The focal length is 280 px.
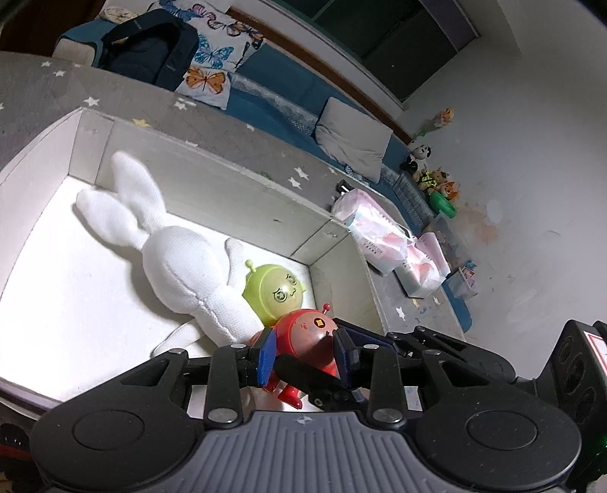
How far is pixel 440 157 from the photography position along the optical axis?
2176 mm

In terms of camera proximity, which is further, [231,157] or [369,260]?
[369,260]

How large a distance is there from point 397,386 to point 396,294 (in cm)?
38.0

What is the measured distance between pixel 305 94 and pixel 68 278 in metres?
1.869

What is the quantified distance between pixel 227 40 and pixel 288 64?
48.7 cm

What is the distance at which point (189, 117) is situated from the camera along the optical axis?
345mm

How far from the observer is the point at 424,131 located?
2.318 meters

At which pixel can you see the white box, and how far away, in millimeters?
[266,201], 239 millimeters

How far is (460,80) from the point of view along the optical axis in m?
2.017

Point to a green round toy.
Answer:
[275,290]

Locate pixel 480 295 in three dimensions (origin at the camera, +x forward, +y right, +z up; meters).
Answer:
(1.784, 1.281, -0.229)

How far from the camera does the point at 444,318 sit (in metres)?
0.516

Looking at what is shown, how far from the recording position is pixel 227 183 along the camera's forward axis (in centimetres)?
21.7

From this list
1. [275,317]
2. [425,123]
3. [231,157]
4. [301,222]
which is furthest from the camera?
[425,123]

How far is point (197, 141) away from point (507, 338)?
2105mm

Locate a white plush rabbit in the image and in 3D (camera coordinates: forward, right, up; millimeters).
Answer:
(178, 254), at (154, -76, 6)

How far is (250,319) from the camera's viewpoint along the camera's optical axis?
17.5 cm

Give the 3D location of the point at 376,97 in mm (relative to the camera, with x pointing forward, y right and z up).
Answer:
(2312, 664, 1610)

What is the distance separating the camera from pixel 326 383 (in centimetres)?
13.4

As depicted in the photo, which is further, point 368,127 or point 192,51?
point 368,127
